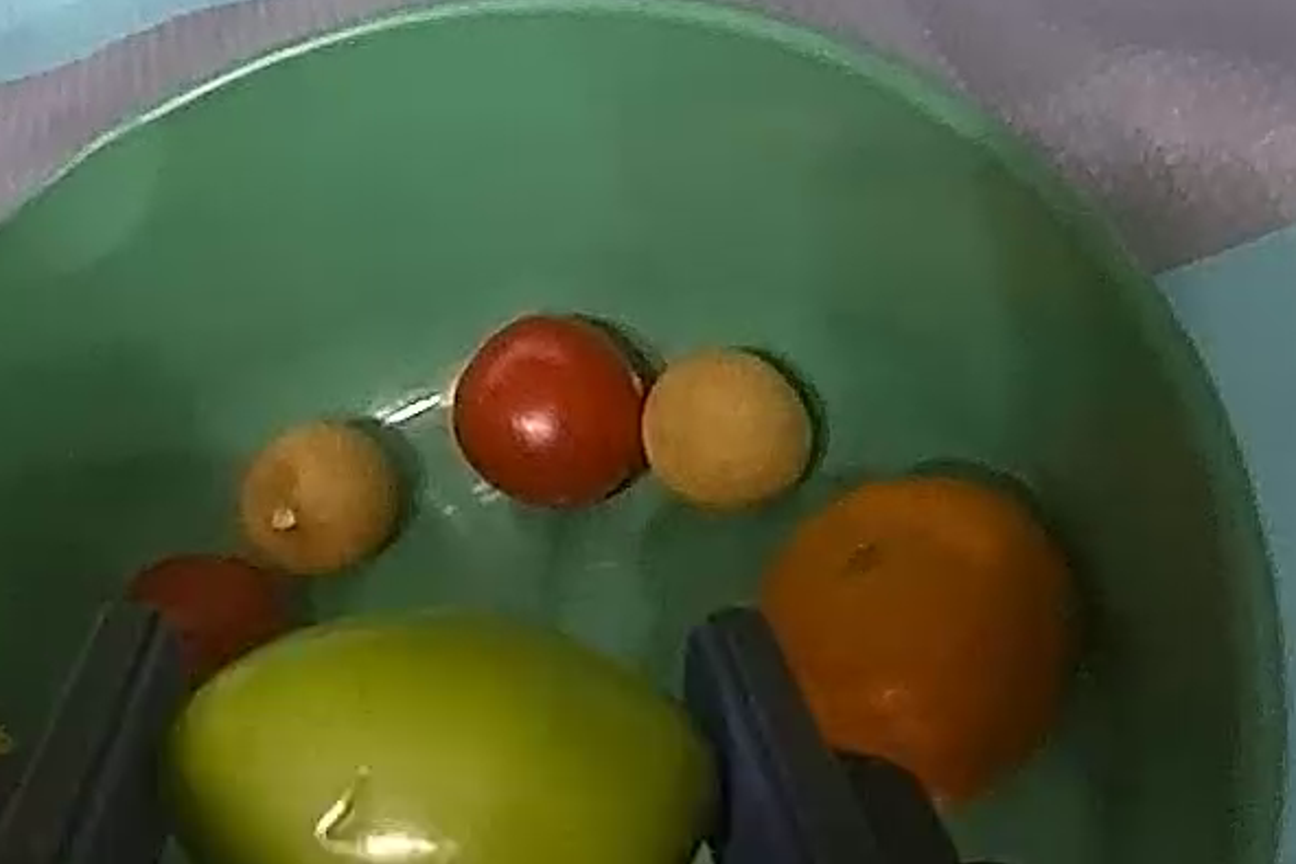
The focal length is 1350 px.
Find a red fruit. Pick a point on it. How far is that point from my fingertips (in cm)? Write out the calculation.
Where the fingertips would meet: pixel (459, 677), depth ≈ 12.9 cm
Red fruit: pixel (546, 401), depth ≈ 21.6 cm
Ahead = object depth - fingertip depth = 21.6 - 12.9 = 8.7 cm
Right of the fingertips ≈ 1.5 cm
Down from the fingertips ≈ -2.1 cm
Distance = √(ahead² + right² + down²) = √(8.7² + 1.5² + (-2.1)²) = 9.1 cm
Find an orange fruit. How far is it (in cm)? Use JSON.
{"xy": [922, 609], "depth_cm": 15.6}
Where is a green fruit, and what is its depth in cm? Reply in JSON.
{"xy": [460, 814], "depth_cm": 9.3}
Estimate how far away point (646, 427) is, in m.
0.21
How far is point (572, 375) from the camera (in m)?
0.22
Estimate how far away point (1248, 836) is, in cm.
9.7
